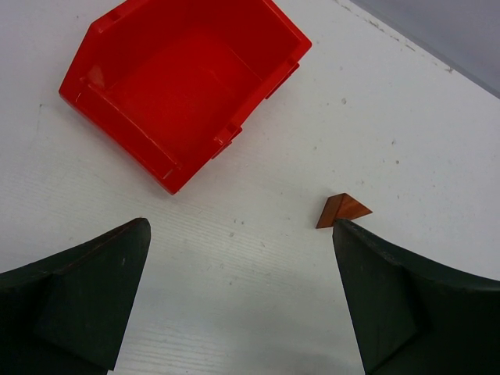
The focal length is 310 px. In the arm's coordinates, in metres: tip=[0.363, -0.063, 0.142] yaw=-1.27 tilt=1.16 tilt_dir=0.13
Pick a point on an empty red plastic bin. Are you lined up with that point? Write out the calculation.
Empty red plastic bin: at (187, 86)
Going straight down, the gripper lands at: (186, 257)
Offset right in the image ≈ -0.012 m
Offset up in the image ≈ 0.166 m
Image right, in the arm's axes = (cos(yaw), sin(yaw)) = (cos(-1.27), sin(-1.27)) = (0.296, -0.955)
Image up, in the arm's axes = (-sin(yaw), cos(yaw)) = (0.955, 0.296)
Move = offset right × image right + offset up × image up = -0.012 × (0.296, -0.955) + 0.166 × (0.955, 0.296) = (0.155, 0.061) m
Goal = tip + move = (0.363, -0.063) + (0.155, 0.061) = (0.518, -0.002) m
Length of the move = √(0.155² + 0.061²) = 0.167 m
Lined up (within 0.02 m)? 0.167 ≥ 0.02, so no
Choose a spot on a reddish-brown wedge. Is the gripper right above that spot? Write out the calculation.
Reddish-brown wedge: at (342, 211)
Going straight down, the gripper lands at: (186, 257)
Offset right in the image ≈ 0.153 m
Offset up in the image ≈ 0.050 m
Image right, in the arm's axes = (cos(yaw), sin(yaw)) = (cos(-1.27), sin(-1.27)) = (0.296, -0.955)
Image up, in the arm's axes = (-sin(yaw), cos(yaw)) = (0.955, 0.296)
Move = offset right × image right + offset up × image up = 0.153 × (0.296, -0.955) + 0.050 × (0.955, 0.296) = (0.093, -0.131) m
Goal = tip + move = (0.363, -0.063) + (0.093, -0.131) = (0.456, -0.194) m
Length of the move = √(0.093² + (-0.131)²) = 0.161 m
Lined up (within 0.02 m)? 0.161 ≥ 0.02, so no
